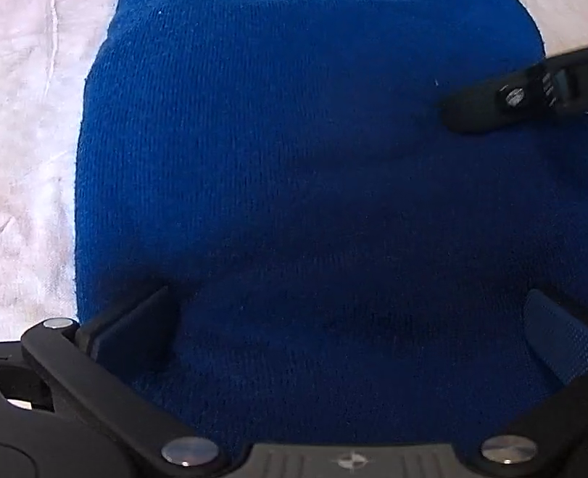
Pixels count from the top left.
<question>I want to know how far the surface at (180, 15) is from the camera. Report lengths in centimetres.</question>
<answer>17.3 centimeters</answer>
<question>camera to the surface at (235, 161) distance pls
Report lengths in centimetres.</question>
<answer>14.4 centimeters</answer>
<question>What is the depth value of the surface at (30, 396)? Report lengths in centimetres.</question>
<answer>9.3 centimeters</answer>
